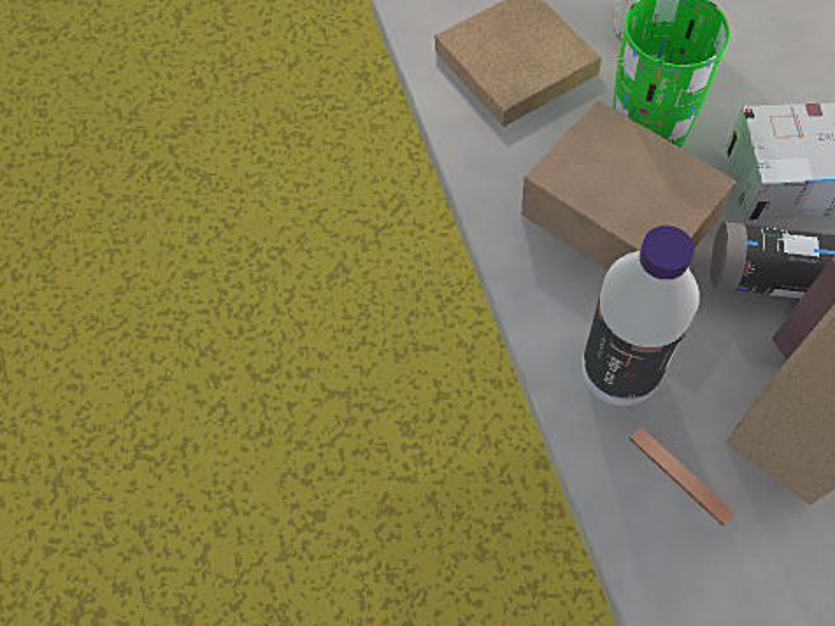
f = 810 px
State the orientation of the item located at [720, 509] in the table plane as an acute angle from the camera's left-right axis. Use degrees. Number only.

48

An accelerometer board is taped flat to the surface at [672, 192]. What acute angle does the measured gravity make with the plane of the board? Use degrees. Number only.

90

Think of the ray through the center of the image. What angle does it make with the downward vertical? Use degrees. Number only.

27

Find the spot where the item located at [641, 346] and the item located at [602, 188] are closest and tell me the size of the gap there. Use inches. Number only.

1.4

